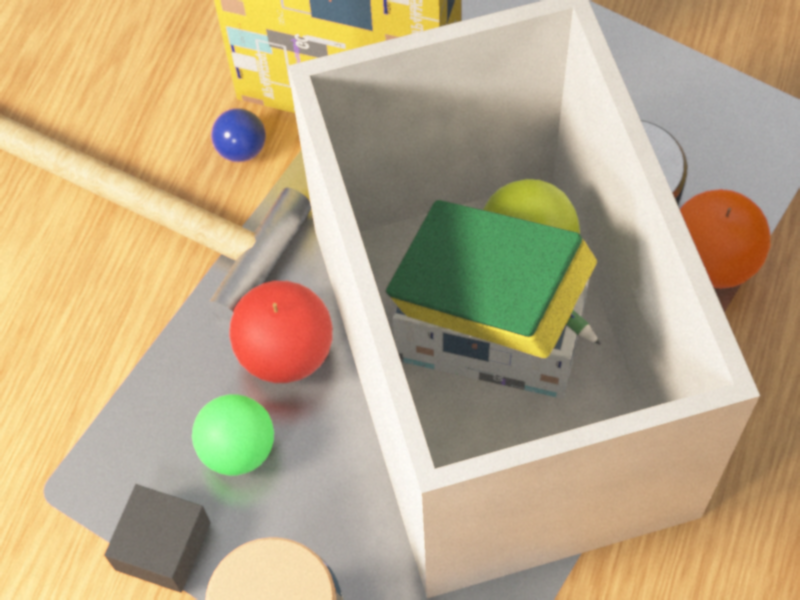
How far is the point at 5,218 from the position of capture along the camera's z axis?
45.79 inches

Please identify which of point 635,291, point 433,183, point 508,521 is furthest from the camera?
point 433,183

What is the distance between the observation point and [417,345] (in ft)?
3.472

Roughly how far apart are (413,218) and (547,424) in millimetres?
197

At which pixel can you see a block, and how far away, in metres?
(158, 538), 1.002 metres

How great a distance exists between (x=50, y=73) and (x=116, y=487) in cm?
37.0

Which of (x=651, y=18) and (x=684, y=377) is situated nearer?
(x=684, y=377)

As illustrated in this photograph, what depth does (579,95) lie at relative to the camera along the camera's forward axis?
1.009 m

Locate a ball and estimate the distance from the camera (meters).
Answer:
[238, 135], 1.144 meters

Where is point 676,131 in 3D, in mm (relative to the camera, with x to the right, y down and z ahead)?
(220, -134, 1178)

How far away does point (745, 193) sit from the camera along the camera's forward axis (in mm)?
1151

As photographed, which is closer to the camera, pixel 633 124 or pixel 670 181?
pixel 633 124

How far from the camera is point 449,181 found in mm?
1115

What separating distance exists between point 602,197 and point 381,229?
197 mm

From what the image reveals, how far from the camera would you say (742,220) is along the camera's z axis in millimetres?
1065

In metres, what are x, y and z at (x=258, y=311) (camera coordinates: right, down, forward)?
(-0.100, 0.008, 1.044)

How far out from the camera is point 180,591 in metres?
1.019

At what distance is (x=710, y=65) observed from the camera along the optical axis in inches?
47.46

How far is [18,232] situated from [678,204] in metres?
0.513
